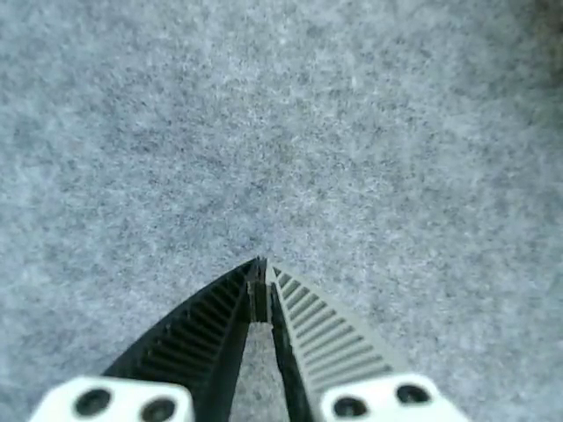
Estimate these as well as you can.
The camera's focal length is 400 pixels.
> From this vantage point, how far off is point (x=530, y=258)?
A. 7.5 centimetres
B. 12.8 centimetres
B.
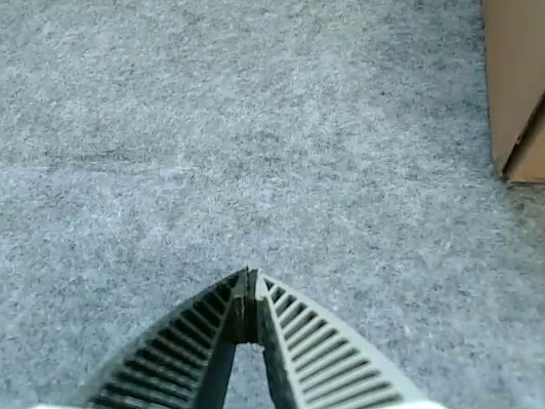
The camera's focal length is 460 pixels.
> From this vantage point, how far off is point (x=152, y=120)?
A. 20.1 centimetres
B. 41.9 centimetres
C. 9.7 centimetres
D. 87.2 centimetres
A.
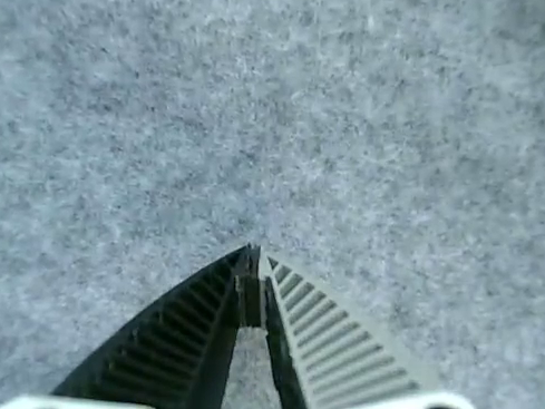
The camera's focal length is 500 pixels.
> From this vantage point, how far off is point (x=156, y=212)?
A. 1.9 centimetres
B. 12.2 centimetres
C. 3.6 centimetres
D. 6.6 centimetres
B.
